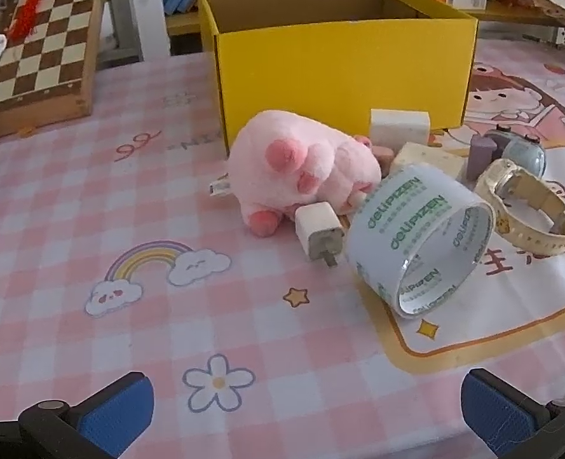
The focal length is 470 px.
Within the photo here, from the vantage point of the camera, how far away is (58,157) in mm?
453

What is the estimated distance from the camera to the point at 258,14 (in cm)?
53.0

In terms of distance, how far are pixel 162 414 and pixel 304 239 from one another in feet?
0.474

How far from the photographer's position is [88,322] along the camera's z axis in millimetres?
290

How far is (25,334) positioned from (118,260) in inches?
3.47

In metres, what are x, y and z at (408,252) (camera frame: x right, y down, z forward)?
(0.063, 0.011, 0.233)

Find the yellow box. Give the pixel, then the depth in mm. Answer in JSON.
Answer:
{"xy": [340, 70], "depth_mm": 383}

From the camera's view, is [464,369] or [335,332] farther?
[335,332]

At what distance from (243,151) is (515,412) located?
9.93 inches

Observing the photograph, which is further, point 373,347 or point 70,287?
point 70,287

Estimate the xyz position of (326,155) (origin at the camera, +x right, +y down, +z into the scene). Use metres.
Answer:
(0.029, -0.049, 0.312)

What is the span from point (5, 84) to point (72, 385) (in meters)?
0.414

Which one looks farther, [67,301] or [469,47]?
[469,47]

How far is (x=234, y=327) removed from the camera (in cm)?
28.3

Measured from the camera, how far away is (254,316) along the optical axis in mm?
288

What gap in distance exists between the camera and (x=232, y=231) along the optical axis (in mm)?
349

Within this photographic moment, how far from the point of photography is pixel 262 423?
0.233 metres

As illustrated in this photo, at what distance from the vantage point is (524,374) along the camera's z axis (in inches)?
9.50
